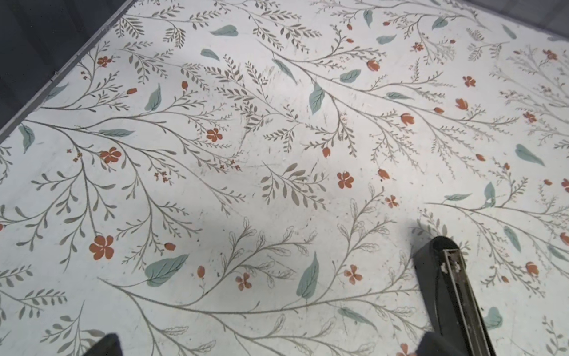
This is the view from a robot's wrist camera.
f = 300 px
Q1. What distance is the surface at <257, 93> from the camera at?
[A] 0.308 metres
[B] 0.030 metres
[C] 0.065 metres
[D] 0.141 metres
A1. A

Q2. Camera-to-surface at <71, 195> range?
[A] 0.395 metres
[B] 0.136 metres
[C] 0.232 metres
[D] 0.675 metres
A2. C

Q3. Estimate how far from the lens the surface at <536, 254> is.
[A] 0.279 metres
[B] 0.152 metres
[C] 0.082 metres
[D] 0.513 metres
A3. A

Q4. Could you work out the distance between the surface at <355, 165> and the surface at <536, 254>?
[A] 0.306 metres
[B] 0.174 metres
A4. B

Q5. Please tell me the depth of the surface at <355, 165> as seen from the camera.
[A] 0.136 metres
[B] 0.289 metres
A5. B

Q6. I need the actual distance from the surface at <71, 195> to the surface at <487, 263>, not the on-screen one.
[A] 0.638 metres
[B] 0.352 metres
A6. B

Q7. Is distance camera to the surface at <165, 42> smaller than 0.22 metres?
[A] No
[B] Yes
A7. A

